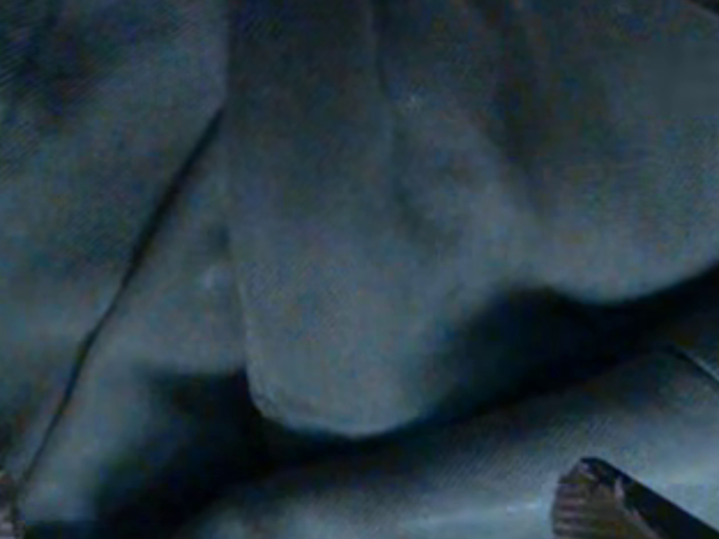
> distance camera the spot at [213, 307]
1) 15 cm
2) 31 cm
1) 15 cm
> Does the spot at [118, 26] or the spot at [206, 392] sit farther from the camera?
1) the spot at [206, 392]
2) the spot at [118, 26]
1) the spot at [206, 392]
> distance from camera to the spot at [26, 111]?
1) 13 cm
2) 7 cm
1) 13 cm
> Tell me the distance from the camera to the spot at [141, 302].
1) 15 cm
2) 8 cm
1) 15 cm
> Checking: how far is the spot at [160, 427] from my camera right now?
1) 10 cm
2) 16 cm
2) 16 cm
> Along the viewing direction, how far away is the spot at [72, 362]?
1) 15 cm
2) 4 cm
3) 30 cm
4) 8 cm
1) 15 cm
